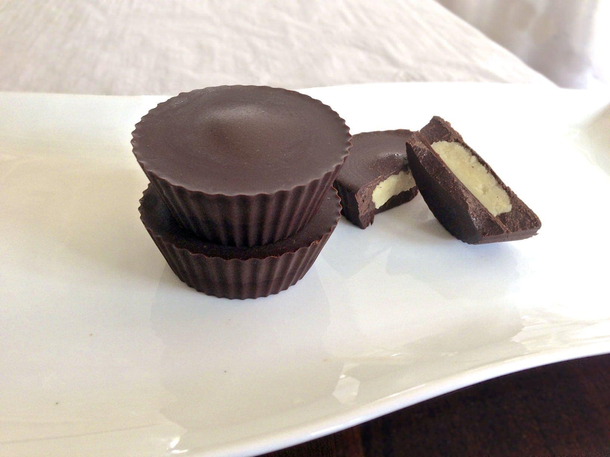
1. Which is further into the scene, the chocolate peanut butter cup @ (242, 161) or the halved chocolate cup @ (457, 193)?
The halved chocolate cup.
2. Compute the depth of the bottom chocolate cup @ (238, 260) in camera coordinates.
7.4 inches.
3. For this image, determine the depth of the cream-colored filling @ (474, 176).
9.0 inches.
